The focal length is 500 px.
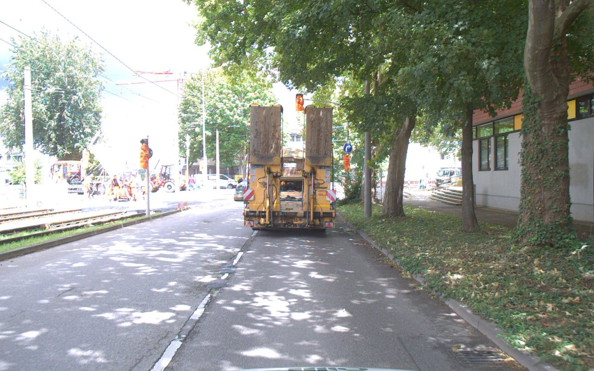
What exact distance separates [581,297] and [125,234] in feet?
37.4

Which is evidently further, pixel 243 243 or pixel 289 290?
pixel 243 243

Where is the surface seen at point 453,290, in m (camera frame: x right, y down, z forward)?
(1.94, 1.32, 6.40)

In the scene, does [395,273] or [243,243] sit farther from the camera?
[243,243]

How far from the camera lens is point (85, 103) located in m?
62.2

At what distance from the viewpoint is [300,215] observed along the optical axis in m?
13.6

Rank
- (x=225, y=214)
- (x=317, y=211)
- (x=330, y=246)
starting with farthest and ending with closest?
(x=225, y=214), (x=317, y=211), (x=330, y=246)

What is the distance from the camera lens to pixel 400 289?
727cm

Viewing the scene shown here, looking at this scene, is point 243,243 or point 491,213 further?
point 491,213

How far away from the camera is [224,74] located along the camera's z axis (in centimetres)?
2678

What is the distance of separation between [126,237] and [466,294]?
957cm

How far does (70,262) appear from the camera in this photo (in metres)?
9.07

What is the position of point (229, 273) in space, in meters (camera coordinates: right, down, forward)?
(-1.21, 1.45, 8.37)

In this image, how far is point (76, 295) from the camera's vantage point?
21.5 ft

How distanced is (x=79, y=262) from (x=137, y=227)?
6.87 metres

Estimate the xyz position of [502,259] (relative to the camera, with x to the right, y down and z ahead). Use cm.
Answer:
(292, 107, 726)

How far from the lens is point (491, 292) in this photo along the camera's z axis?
6.11 m

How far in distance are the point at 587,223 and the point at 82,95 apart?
204 feet

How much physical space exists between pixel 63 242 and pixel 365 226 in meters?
8.25

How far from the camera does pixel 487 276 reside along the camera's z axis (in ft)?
22.2

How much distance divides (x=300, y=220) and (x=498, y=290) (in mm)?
7726

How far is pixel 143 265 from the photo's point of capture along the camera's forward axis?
29.2 feet

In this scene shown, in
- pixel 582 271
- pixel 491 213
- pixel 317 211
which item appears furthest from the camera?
pixel 491 213
